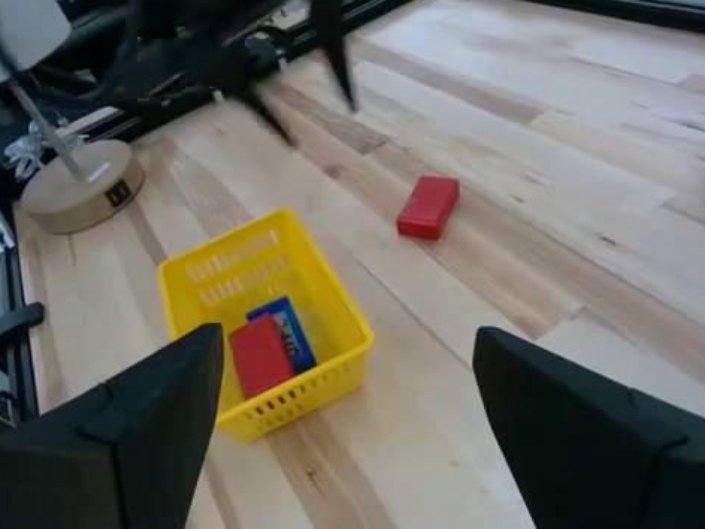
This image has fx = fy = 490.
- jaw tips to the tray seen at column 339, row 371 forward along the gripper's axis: 14.7 cm.
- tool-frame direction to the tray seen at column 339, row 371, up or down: Down.
